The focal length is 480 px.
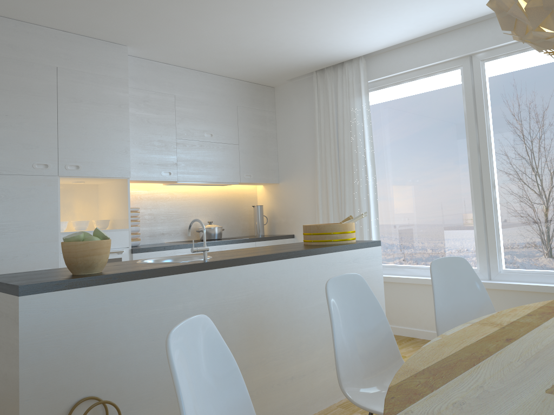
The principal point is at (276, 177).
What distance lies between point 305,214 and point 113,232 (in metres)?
2.17

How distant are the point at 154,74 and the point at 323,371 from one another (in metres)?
3.09

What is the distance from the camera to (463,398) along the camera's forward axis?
1.07m

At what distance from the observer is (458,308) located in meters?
2.44

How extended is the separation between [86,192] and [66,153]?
76cm

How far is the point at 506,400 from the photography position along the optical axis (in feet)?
3.44

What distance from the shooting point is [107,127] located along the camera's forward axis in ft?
13.0

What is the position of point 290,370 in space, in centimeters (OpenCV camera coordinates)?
(8, 109, 269)

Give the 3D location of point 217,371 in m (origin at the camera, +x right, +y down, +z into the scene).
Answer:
(-0.16, 0.53, 1.30)

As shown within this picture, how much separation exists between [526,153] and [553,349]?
2.79m

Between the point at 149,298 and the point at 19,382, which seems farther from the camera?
the point at 149,298

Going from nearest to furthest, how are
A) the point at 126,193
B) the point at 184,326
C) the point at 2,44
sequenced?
the point at 184,326, the point at 2,44, the point at 126,193

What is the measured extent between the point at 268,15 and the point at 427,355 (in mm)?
2938

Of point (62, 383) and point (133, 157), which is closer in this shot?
point (62, 383)

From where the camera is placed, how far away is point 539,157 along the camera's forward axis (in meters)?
3.75

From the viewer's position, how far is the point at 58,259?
11.8 feet

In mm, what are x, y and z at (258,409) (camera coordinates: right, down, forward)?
(-97, 1213, 2494)

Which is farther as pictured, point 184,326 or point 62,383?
point 62,383

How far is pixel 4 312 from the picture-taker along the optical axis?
73.1 inches

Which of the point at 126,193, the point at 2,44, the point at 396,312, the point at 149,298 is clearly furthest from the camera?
the point at 396,312

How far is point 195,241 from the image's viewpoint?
4703 millimetres

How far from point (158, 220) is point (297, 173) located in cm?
162

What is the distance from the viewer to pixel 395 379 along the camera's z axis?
122 cm
